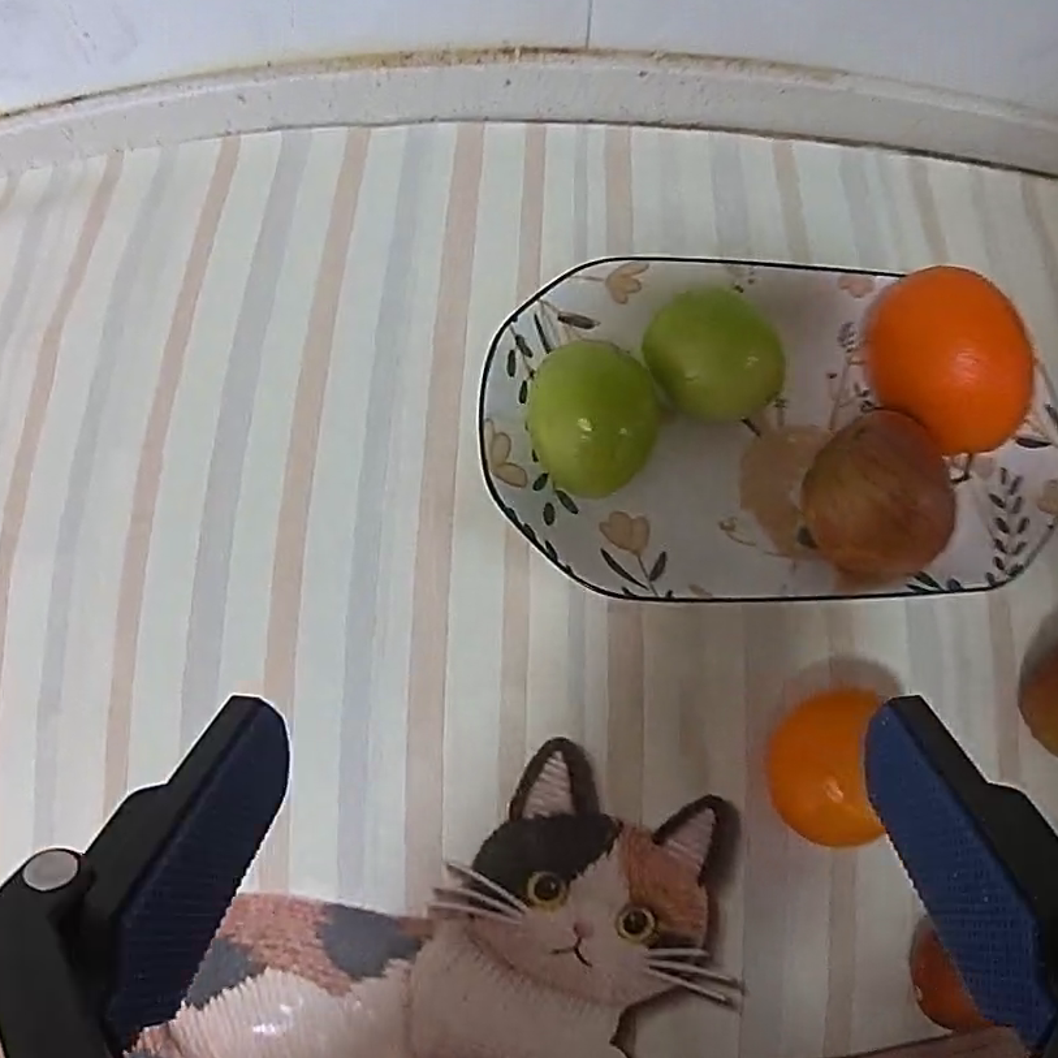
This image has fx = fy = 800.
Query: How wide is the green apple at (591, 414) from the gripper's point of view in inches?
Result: 2.0
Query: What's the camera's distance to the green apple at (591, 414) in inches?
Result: 12.0
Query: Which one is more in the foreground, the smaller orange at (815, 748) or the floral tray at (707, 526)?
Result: smaller orange
